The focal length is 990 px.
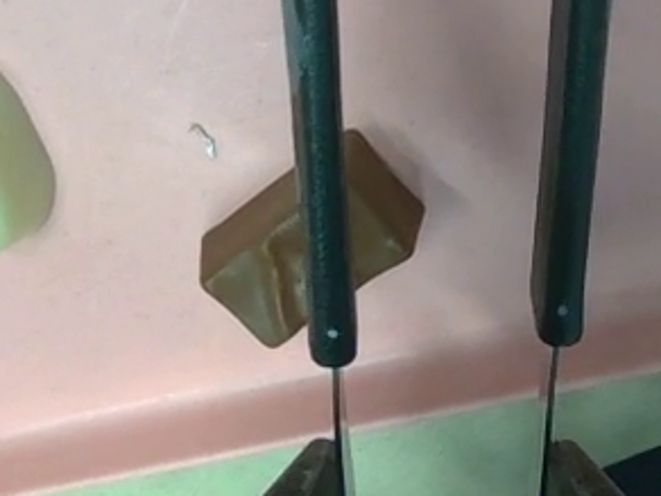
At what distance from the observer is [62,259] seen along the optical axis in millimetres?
185

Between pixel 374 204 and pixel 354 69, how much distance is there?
0.070ft

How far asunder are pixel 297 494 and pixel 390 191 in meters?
0.065

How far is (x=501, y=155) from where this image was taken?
16.6 centimetres

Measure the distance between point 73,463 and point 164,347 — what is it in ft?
0.106

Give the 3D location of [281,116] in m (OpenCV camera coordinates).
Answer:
(-0.007, -0.021, 0.166)

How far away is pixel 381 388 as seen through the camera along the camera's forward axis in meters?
0.188

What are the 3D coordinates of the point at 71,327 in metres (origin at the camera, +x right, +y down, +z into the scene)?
(-0.048, 0.015, 0.193)

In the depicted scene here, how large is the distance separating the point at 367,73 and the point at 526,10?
2.7 cm

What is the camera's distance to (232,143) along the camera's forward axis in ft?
0.555

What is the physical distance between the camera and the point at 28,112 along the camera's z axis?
16.9 cm

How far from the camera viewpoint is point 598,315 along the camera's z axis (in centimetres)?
18.1

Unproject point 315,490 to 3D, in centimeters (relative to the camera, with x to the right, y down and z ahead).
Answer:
(-0.2, 2.9, 11.6)

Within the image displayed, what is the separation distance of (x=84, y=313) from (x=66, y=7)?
0.192 ft

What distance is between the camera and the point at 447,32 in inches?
6.13

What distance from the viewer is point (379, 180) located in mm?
164

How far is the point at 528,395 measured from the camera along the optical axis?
7.16 inches
